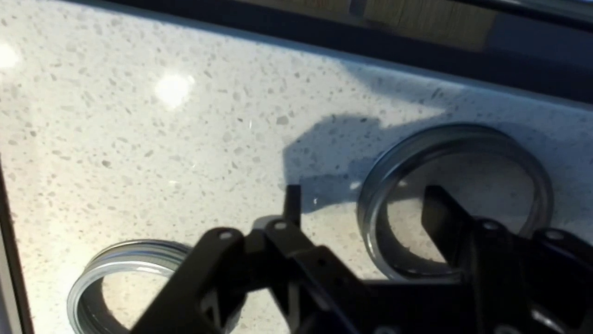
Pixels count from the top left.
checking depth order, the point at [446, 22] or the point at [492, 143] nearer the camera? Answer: point at [492, 143]
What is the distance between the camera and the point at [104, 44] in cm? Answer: 14.1
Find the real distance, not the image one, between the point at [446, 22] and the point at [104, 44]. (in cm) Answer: 17.1
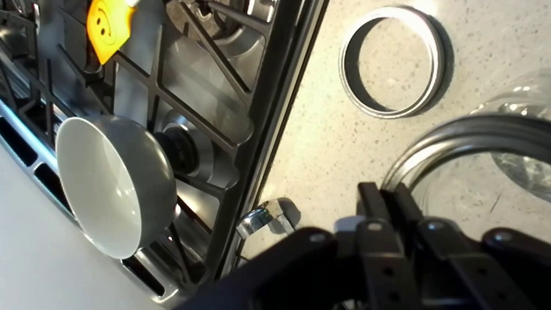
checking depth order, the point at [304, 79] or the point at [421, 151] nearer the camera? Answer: point at [421, 151]
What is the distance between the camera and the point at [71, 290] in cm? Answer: 60.8
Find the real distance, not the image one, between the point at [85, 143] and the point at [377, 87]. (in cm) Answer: 38.1
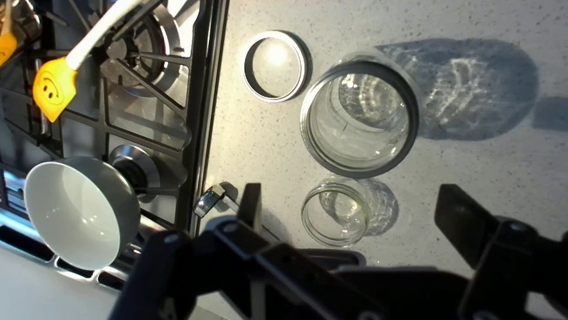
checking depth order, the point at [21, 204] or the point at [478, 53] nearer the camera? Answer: point at [478, 53]
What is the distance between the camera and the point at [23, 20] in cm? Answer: 44.1
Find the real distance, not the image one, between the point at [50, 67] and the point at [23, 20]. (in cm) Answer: 6.4
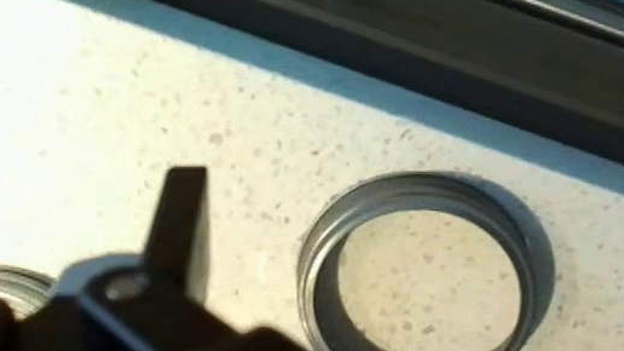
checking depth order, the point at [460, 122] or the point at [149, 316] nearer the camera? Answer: point at [149, 316]
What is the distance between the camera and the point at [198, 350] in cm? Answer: 9.6
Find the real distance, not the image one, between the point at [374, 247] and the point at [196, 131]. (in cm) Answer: 8.0
